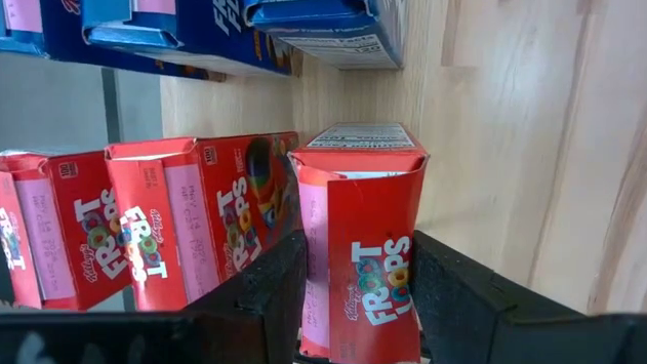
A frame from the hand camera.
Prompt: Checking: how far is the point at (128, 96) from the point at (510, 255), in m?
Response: about 1.595 m

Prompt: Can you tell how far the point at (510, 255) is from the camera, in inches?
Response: about 13.6 in

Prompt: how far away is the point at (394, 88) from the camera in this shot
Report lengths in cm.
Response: about 20.9 cm

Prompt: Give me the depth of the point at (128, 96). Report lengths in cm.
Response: about 145.8 cm

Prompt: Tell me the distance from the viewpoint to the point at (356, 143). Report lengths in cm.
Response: about 11.6 cm

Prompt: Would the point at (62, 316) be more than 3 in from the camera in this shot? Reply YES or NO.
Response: NO

